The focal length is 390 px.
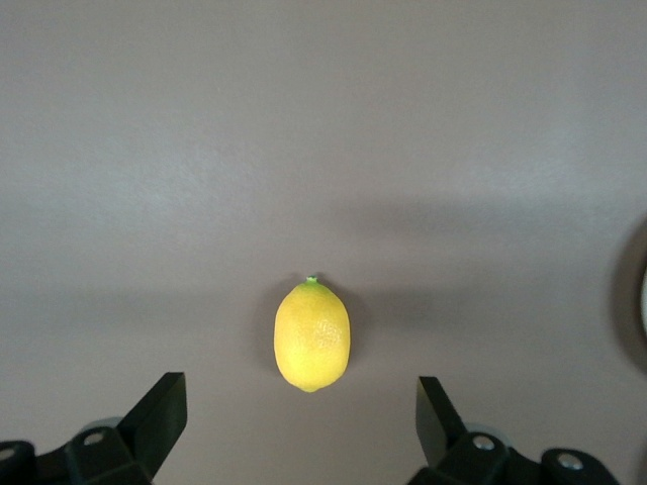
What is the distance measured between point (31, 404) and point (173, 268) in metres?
0.179

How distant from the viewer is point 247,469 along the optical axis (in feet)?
1.197

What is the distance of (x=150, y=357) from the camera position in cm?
34.9

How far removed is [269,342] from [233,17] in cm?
27.8

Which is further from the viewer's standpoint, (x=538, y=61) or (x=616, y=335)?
(x=616, y=335)

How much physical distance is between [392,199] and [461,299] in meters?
0.111

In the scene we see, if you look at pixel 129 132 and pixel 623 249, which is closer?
pixel 129 132

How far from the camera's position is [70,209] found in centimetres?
33.1

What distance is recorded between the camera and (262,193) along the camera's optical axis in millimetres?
337

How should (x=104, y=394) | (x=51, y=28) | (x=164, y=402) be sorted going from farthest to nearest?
(x=104, y=394) > (x=51, y=28) > (x=164, y=402)

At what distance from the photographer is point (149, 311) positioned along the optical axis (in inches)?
13.55

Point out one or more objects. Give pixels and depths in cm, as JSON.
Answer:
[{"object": "lemon", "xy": [311, 334], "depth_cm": 29.5}]

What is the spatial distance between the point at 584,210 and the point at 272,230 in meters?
0.282

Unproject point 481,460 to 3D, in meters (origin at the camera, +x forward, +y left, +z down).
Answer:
(0.099, -0.039, 0.054)

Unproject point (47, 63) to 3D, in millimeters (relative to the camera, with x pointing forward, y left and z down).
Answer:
(317, 228, -150)

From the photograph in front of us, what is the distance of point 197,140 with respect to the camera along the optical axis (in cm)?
33.0

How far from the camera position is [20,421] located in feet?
1.147

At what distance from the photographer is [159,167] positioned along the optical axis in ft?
1.085
